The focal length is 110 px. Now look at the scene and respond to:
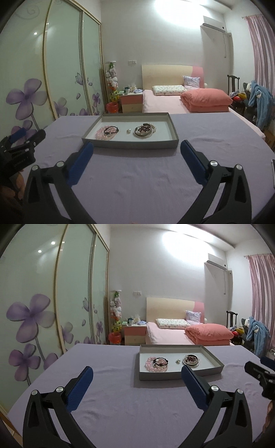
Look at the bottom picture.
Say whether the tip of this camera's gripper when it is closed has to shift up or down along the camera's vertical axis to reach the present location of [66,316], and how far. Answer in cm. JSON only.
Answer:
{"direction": "up", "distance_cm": 23.7}

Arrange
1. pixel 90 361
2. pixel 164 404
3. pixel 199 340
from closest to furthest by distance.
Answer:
pixel 164 404
pixel 90 361
pixel 199 340

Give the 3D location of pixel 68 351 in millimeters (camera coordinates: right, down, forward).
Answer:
(-350, 81, 454)

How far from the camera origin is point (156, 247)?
1.81 metres

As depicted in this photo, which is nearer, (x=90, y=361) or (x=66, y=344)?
(x=90, y=361)

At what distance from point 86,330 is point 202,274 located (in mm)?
2848

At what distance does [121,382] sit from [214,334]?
1.39 metres

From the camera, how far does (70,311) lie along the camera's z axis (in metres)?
0.95

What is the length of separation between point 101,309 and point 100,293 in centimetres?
31.1

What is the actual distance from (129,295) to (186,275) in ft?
4.70

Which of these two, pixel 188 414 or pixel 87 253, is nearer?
pixel 188 414

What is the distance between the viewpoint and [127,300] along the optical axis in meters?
2.23

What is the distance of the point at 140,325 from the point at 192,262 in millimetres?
2063

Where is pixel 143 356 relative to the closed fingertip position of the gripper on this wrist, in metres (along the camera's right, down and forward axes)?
(0.027, 0.053, 0.308)

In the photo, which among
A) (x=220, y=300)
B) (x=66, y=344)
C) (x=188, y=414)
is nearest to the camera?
(x=188, y=414)

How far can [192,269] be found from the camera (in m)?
1.96

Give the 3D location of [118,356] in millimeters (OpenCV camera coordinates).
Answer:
(-82, 86, 445)

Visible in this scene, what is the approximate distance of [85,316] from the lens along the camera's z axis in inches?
51.46

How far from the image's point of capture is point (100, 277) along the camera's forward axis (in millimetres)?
1687

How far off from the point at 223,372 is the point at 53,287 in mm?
1182

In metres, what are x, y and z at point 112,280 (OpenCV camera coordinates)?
(-0.546, -1.227, 2.090)

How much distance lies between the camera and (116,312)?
210.3 centimetres

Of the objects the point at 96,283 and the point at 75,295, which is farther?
the point at 96,283

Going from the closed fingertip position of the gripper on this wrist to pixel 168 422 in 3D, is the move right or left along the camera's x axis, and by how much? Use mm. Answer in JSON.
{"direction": "right", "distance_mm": 68}

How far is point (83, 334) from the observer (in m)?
1.28

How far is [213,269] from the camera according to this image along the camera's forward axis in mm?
1890

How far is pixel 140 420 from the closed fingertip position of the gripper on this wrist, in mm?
155
